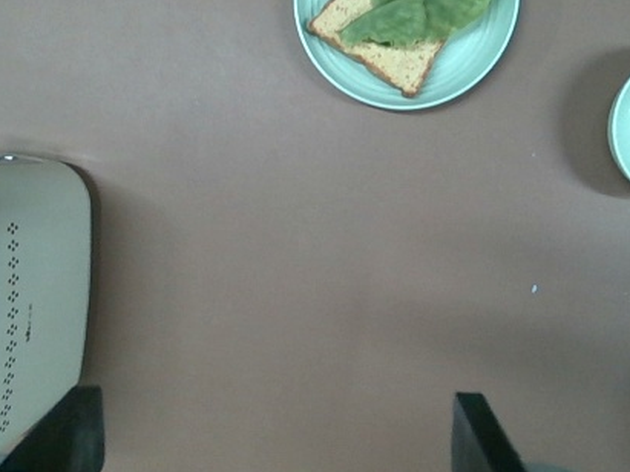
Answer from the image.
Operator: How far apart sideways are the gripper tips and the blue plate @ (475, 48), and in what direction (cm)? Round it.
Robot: 15 cm to the right.
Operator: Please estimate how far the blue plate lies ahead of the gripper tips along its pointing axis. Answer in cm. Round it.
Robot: Close to 39 cm.
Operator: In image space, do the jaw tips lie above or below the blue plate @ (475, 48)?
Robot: The jaw tips appear below the blue plate @ (475, 48) in the camera image.
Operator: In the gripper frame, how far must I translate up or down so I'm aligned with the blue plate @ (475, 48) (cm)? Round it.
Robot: It's 17 cm up.
